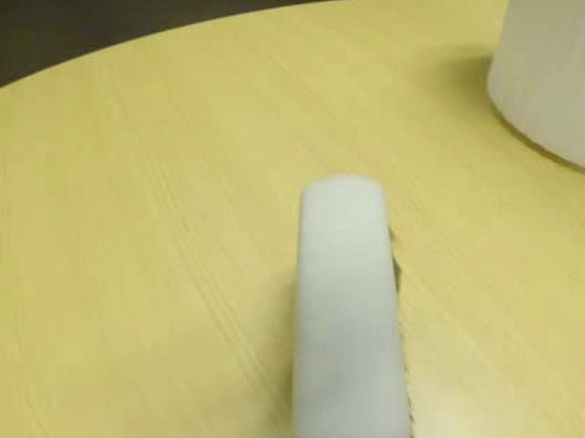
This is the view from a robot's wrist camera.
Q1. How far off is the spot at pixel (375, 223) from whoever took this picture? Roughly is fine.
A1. It's about 160 mm away.

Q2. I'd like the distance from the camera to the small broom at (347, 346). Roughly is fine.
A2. About 127 mm from the camera.

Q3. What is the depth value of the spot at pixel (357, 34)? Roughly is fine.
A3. About 534 mm.

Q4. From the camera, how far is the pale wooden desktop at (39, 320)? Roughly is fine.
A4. It's about 266 mm away.

